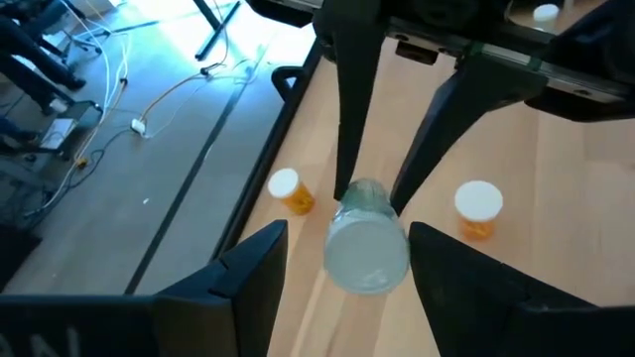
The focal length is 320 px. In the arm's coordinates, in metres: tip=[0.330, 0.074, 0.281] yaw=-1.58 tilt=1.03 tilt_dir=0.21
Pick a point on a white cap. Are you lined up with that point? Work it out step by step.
White cap: pixel (479, 196)
Where the gripper would land if lowered straight down: (350, 237)
Offset right in the picture ≈ 0.085 m
Offset up in the picture ≈ 0.134 m
Picture right, in the arm's axes = (cos(yaw), sin(yaw)) = (cos(-1.58), sin(-1.58)) = (-0.009, -1.000)
Picture up, in the arm's axes = (-sin(yaw), cos(yaw)) = (1.000, -0.009)
Move = offset right * picture right + offset up * picture up = 0.085 * (-0.009, -1.000) + 0.134 * (1.000, -0.009) = (0.133, -0.086) m
Target = tip + move = (0.330, 0.074) + (0.133, -0.086) = (0.463, -0.012) m
Length of the move = sqrt(0.133^2 + (-0.086)^2) = 0.158 m
Lined up (within 0.02 m)? 0.158 >= 0.02, so no
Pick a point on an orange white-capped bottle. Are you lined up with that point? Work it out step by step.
Orange white-capped bottle: pixel (285, 186)
Where the gripper would land if lowered straight down: (350, 237)
Offset right in the picture ≈ -0.142 m
Offset up in the picture ≈ 0.204 m
Picture right, in the arm's axes = (cos(yaw), sin(yaw)) = (cos(-1.58), sin(-1.58)) = (-0.009, -1.000)
Picture up, in the arm's axes = (-sin(yaw), cos(yaw)) = (1.000, -0.009)
Move = offset right * picture right + offset up * picture up = -0.142 * (-0.009, -1.000) + 0.204 * (1.000, -0.009) = (0.205, 0.140) m
Target = tip + move = (0.330, 0.074) + (0.205, 0.140) = (0.535, 0.214) m
Length of the move = sqrt(0.205^2 + 0.140^2) = 0.248 m
Lined up (within 0.02 m)? 0.248 >= 0.02, so no
